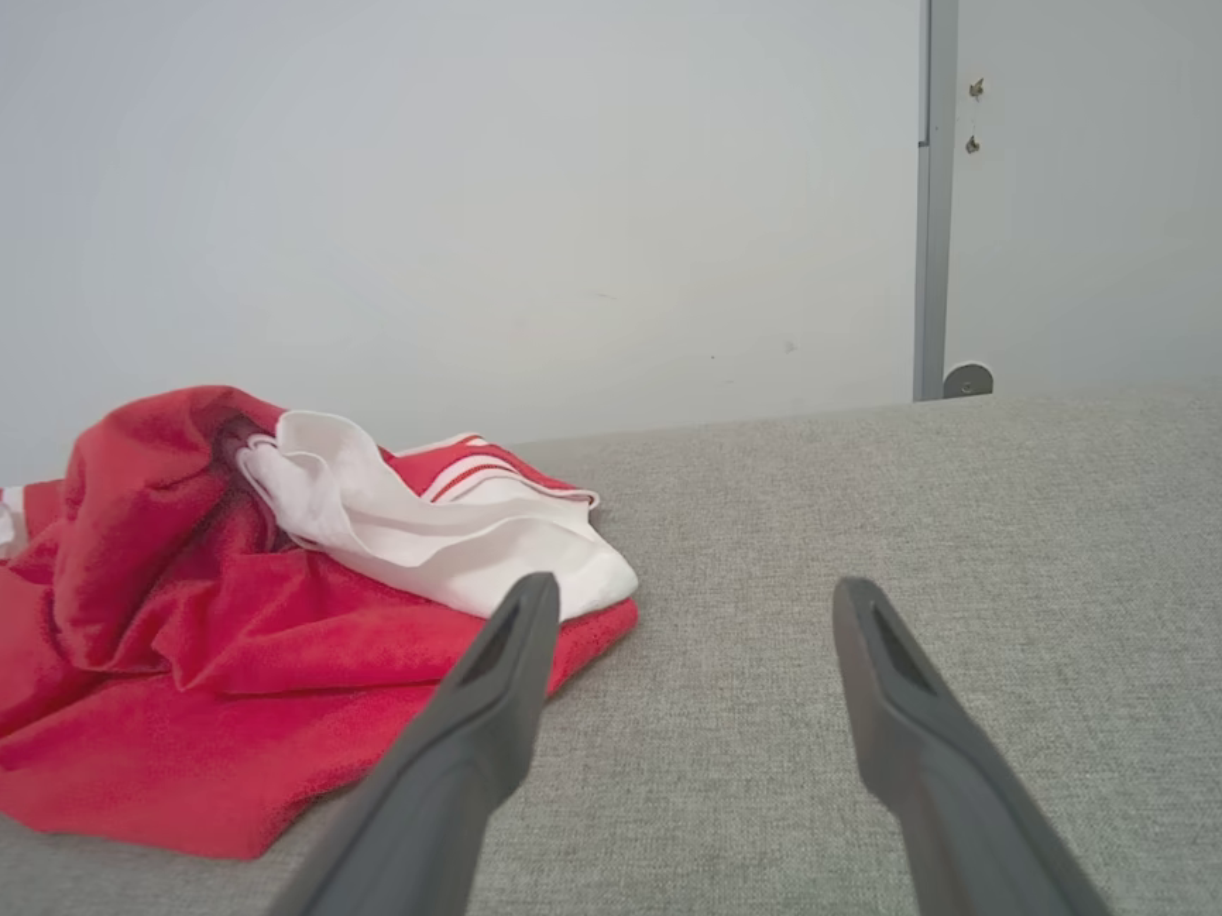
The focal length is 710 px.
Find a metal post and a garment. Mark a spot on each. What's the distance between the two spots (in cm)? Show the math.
Metal post: at (932, 178), depth ≈ 54.8 cm
Garment: at (181, 672), depth ≈ 21.6 cm
Gap across the image ≈ 45.7 cm
Depth gap = 54.8 - 21.6 = 33.2 cm
Total distance = √(gap across the image² + depth gap²) = √(45.7² + 33.2²) = 56.5 cm
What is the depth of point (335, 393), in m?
0.646
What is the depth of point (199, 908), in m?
0.178
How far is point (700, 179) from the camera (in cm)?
53.4
